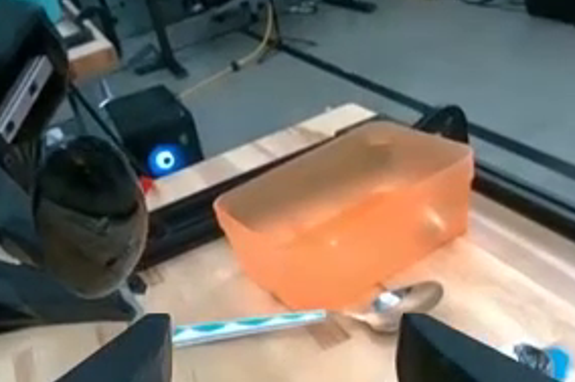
**If the robot was trying to centre the thin teal-and-white diamond-patterned handle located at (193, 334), did its aim overshoot to the right?**
yes

**Pulling the thin teal-and-white diamond-patterned handle toward the side edge of the photo it's farthest from: left or right?**
right

